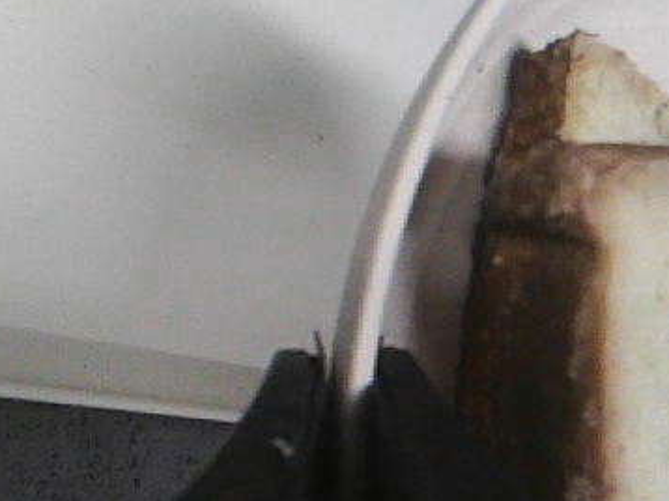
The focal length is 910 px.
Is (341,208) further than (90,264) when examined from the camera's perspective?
Yes

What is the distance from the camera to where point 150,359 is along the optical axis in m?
0.279

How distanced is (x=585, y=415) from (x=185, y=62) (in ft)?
0.743

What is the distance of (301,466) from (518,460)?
0.054 meters

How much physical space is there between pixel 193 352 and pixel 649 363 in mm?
188

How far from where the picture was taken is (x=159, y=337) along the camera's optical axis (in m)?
0.285

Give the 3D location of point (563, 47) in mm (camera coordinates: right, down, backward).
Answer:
(38, -33, -149)

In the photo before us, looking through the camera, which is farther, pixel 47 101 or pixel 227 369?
pixel 227 369

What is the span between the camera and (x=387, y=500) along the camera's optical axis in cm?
9.6

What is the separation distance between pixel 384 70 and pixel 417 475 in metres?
0.338

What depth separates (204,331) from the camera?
29.9 centimetres

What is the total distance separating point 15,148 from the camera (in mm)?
259

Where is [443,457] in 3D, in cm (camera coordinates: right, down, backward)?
(1.1, 2.0, -9.2)

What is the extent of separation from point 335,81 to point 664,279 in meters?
0.267

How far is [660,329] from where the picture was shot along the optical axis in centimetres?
12.9

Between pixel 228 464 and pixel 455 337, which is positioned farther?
pixel 455 337

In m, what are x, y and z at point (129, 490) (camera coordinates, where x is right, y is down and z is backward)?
(-0.058, 0.068, -0.266)

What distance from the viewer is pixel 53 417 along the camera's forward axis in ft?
0.825

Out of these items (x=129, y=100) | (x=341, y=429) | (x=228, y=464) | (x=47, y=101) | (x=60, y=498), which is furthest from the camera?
(x=129, y=100)

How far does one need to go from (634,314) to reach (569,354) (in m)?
0.011

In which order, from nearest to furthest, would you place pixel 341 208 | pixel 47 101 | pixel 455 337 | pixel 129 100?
pixel 455 337, pixel 47 101, pixel 129 100, pixel 341 208

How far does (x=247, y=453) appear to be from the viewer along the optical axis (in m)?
0.093

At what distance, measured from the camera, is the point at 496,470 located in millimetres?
90
